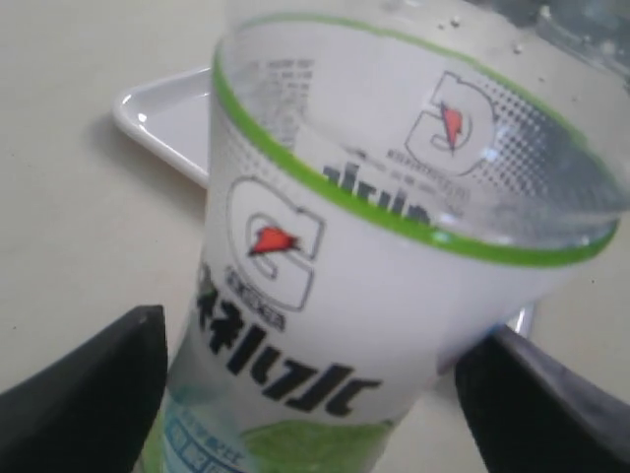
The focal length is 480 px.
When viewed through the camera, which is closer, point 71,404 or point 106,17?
point 71,404

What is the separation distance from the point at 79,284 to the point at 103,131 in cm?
10.9

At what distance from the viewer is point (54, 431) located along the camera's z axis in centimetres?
7.0

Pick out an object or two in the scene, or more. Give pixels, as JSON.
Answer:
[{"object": "bottle", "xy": [325, 295]}]

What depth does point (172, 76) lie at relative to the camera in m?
0.32

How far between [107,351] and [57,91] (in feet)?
0.82

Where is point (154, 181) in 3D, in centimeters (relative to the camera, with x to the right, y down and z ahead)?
(-8.4, -1.7, 25.7)

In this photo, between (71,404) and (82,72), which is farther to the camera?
(82,72)

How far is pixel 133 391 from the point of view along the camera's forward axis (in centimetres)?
9.9

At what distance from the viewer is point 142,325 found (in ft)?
0.34

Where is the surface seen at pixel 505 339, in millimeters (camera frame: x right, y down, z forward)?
(39, 26, 100)

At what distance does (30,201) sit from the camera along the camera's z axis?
223mm

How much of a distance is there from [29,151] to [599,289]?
0.34m

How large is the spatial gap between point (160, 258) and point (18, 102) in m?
0.14

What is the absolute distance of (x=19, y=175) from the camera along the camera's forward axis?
233 mm

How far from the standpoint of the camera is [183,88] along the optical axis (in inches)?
12.67

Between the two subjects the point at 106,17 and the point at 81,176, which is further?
the point at 106,17

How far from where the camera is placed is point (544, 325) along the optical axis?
26.6 cm
